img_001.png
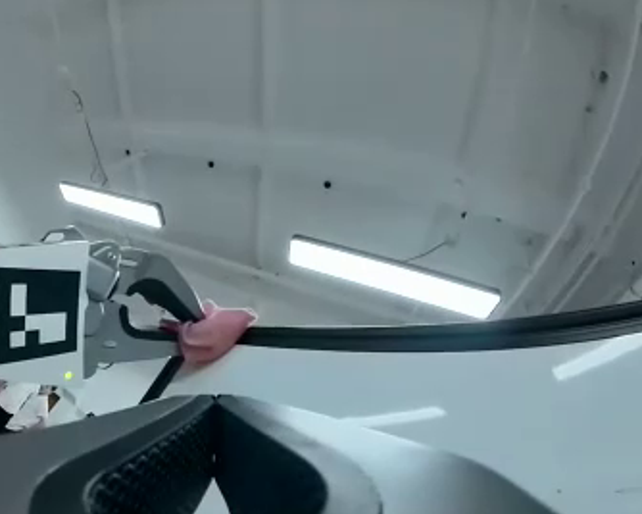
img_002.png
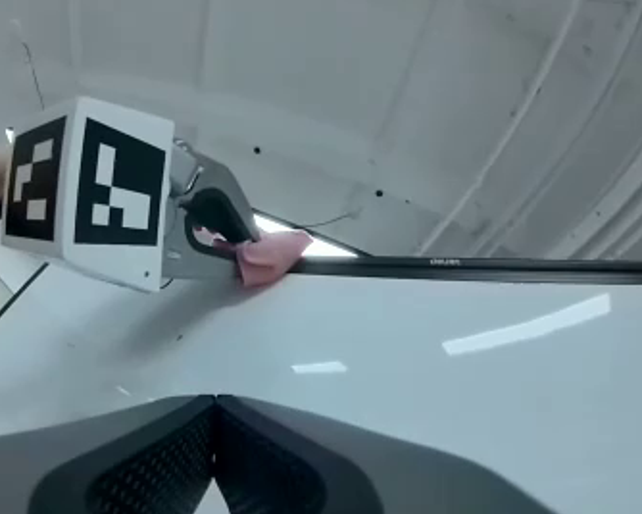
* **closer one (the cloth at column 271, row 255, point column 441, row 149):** the cloth at column 271, row 255
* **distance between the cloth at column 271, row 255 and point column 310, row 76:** 218 centimeters
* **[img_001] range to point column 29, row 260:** 9 centimeters
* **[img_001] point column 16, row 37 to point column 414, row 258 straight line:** 462 centimeters
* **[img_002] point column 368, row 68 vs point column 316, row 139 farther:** point column 316, row 139
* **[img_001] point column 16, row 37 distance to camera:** 149 centimeters
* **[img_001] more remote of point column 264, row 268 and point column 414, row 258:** point column 264, row 268
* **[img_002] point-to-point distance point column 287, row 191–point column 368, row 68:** 122 centimeters
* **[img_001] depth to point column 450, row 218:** 235 centimeters
